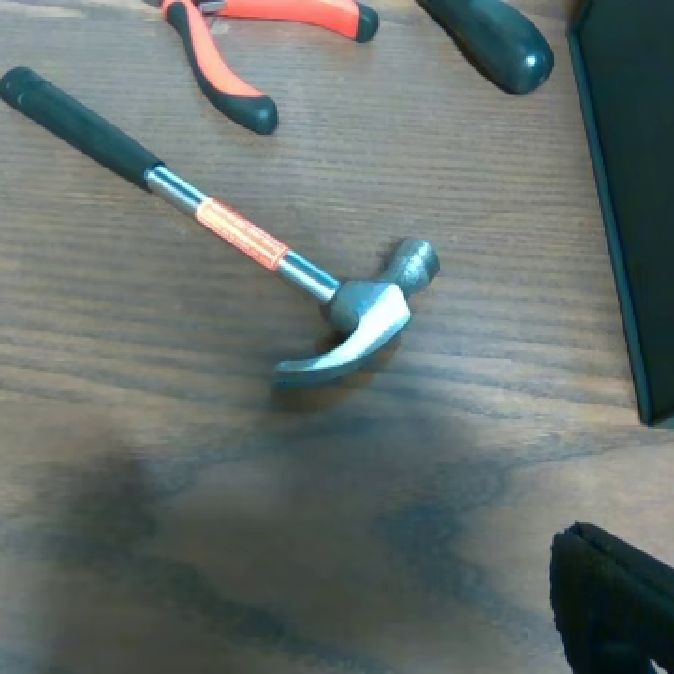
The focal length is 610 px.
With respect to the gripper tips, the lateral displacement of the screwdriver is 3.6 inches to the right.
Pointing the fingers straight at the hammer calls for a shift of 1.2 inches to the right and 0.0 inches up.
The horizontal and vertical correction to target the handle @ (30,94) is 3.5 inches to the left and 2.1 inches up.
